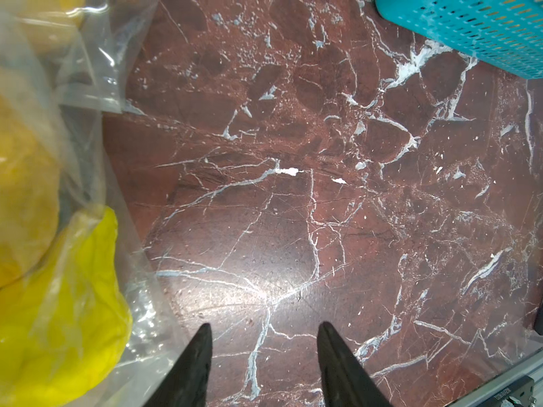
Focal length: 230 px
### Does the TCP fall short of the teal basket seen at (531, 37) after 13 cm along its heading? (Y/N)
Y

### sideways + vertical offset from gripper axis to the teal basket
[centimeters]
Slide 22.8 cm right and 11.8 cm up.

